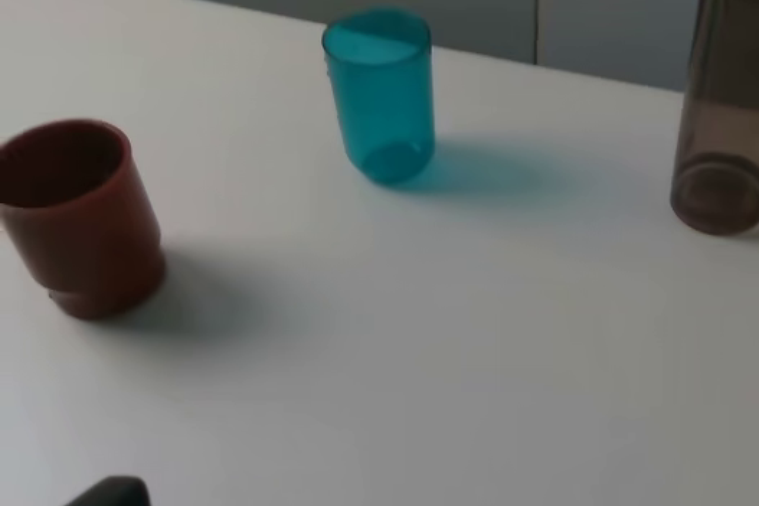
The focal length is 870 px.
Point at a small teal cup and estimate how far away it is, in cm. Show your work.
Position in the image: (382, 95)
Edges: (370, 9), (402, 183)
Size in the image = sqrt((402 - 370)^2 + (183 - 9)^2) = 177 px
True size: about 9.9 cm
Distance from the camera = focal length * true size / size in the image = 870 * 9.9 / 177 = 48.7 cm
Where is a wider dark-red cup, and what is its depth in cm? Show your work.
Position in the image: (77, 216)
Edges: (45, 124), (112, 315)
Size in the image = sqrt((112 - 45)^2 + (315 - 124)^2) = 202 px
True size: about 9.8 cm
Distance from the camera = focal length * true size / size in the image = 870 * 9.8 / 202 = 42.2 cm
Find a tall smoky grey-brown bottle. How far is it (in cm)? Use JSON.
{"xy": [745, 88], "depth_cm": 42.2}
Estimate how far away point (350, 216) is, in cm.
49.7
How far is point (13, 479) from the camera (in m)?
0.384
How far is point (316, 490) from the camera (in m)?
0.371
